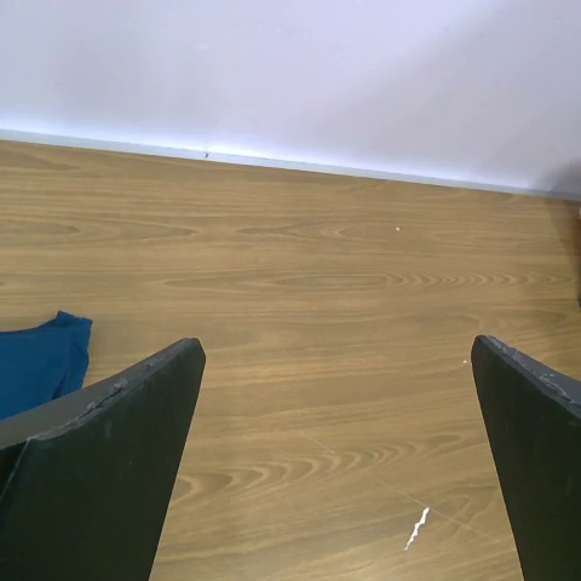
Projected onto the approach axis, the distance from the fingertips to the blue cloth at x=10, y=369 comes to 11.6 centimeters.
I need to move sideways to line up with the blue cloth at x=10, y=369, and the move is 27.4 centimeters left.
